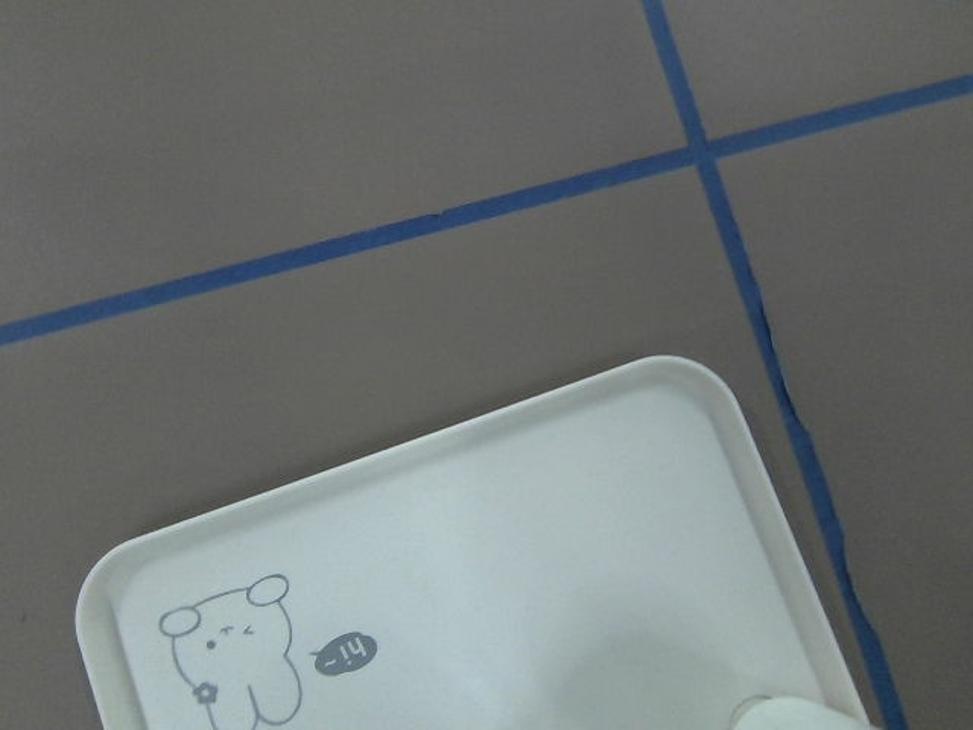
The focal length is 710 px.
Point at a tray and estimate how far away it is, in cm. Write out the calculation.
Position in the image: (575, 558)
Opposite edges: (84, 585), (791, 535)
Span in the image = √((791 − 84)² + (585 − 535)²) = 709 px
Real span ≈ 31.5 cm
Depth = focal length × real span ÷ span in the image = 710 × 31.5 ÷ 709 = 31.5 cm
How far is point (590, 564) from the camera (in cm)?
32.0
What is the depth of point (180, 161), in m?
0.347
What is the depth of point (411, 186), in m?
0.346
